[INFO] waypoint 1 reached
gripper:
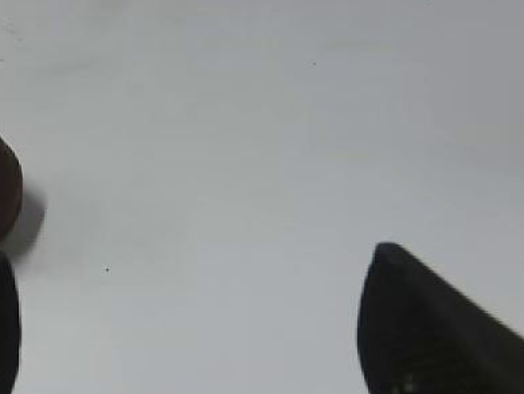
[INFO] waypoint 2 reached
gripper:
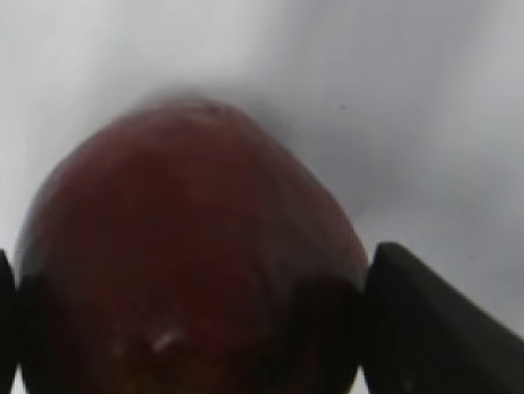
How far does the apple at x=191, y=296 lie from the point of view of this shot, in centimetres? I'd estimate 9.7 cm.
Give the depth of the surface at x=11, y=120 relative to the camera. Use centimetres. Maybe 16.1 cm.
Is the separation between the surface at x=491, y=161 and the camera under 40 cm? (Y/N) Y
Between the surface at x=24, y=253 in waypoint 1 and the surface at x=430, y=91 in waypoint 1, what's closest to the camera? That would be the surface at x=24, y=253 in waypoint 1.
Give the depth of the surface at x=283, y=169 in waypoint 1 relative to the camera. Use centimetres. I'd estimate 39.3 cm.
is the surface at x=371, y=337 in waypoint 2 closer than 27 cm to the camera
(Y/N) Y
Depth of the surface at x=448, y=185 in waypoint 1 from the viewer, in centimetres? Approximately 39.3 cm.
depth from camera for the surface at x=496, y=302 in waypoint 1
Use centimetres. 35.2 cm or so.
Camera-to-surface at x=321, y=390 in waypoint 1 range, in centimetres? Around 31.9 cm.
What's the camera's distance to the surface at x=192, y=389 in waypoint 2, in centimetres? It's 9.6 cm away.
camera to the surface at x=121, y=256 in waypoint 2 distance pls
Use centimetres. The depth is 10.1 cm.
